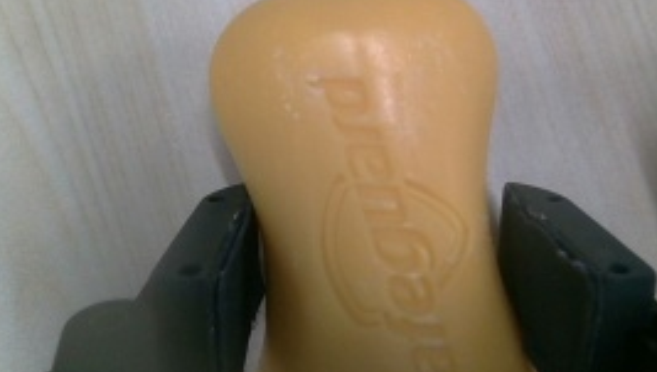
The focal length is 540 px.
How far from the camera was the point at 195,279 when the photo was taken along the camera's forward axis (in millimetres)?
66

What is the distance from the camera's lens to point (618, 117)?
11.5cm

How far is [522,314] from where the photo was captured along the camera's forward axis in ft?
0.265

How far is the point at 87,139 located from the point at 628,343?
0.104 metres

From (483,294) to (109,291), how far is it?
0.245ft

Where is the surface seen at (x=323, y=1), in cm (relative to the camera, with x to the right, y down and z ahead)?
(-0.1, -2.8, 8.0)

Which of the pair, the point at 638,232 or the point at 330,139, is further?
the point at 638,232

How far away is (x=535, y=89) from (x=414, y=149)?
52 millimetres

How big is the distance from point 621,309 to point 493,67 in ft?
0.137

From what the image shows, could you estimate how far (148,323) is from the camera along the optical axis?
0.209 ft

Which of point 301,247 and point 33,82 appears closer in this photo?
point 301,247

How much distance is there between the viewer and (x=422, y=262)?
7.5 centimetres

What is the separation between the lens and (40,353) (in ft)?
0.356

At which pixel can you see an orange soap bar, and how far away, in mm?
[372,181], 76 mm

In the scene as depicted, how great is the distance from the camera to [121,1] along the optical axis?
0.115 m

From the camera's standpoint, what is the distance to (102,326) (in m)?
0.063

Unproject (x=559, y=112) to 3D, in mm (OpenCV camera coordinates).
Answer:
(50, -16, 115)
